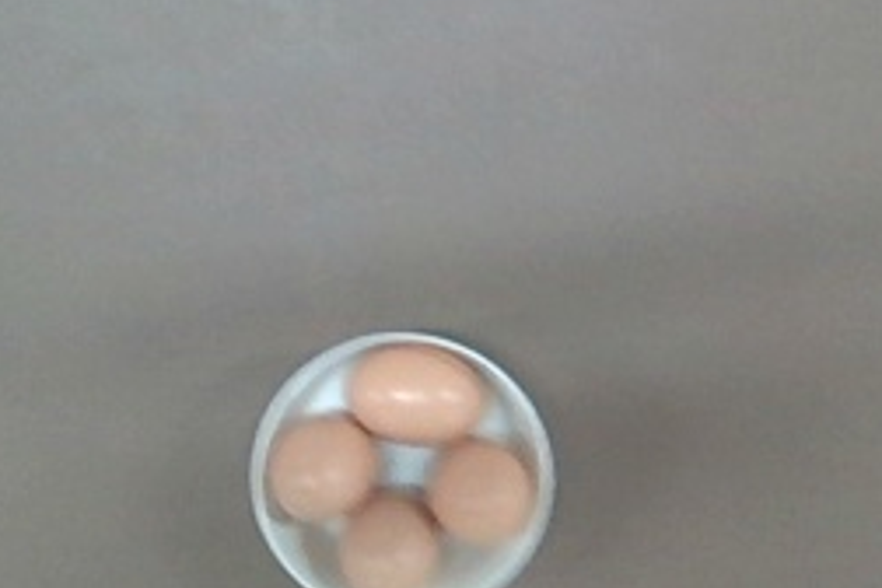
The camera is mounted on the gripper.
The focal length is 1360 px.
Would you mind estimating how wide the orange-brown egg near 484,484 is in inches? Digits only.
1.7
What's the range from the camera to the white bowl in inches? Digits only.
21.9
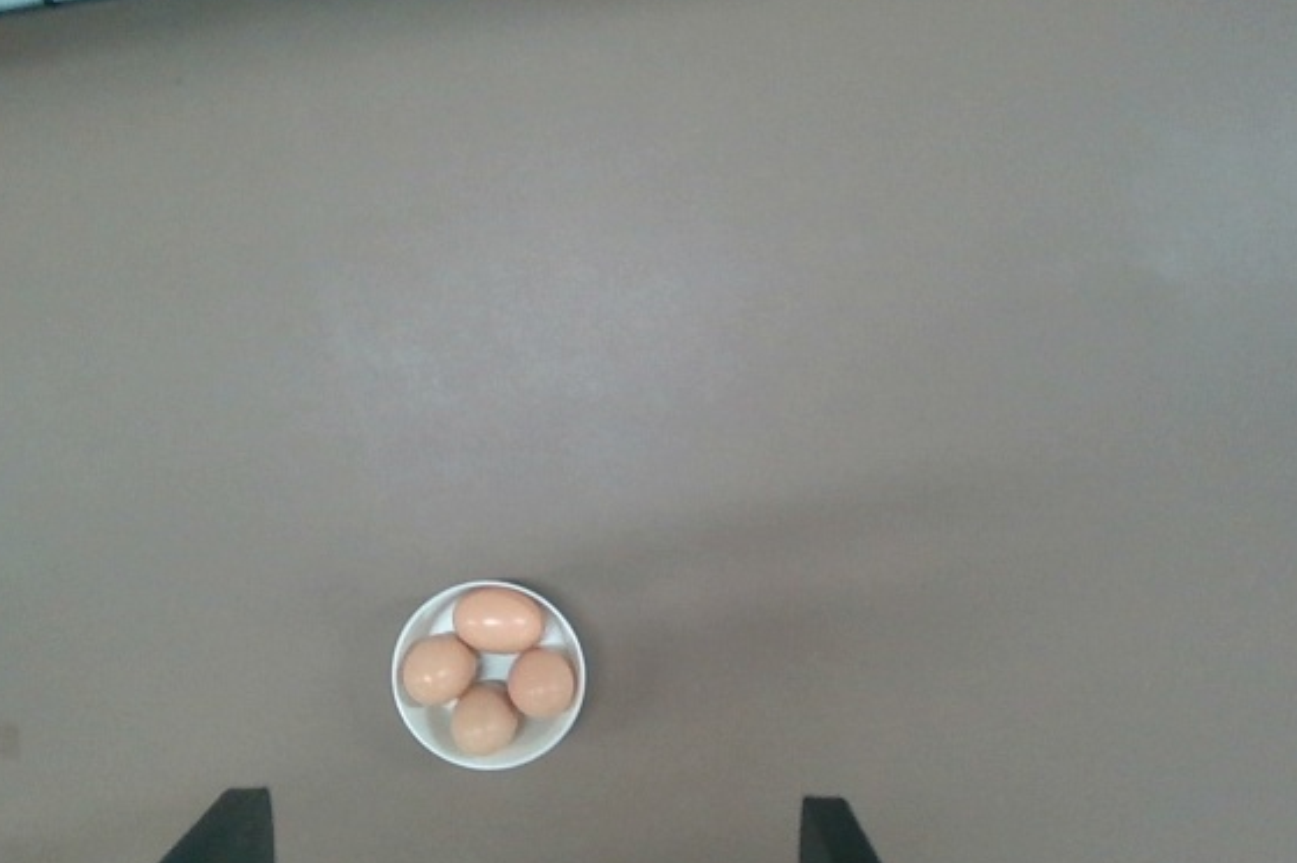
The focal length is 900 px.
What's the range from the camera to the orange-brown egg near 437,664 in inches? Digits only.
21.7
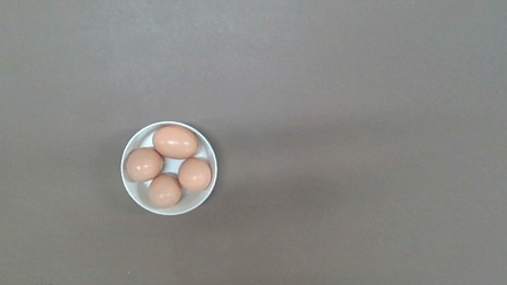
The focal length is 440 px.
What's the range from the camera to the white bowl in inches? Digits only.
22.1
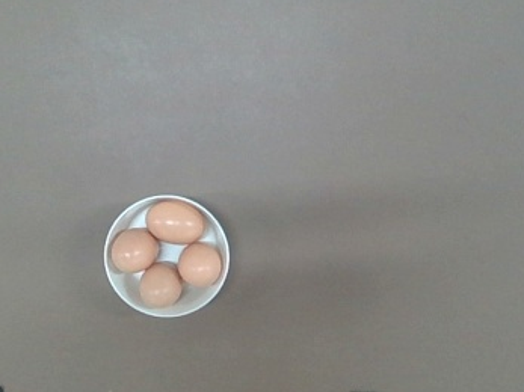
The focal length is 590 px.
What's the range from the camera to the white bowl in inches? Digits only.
22.3
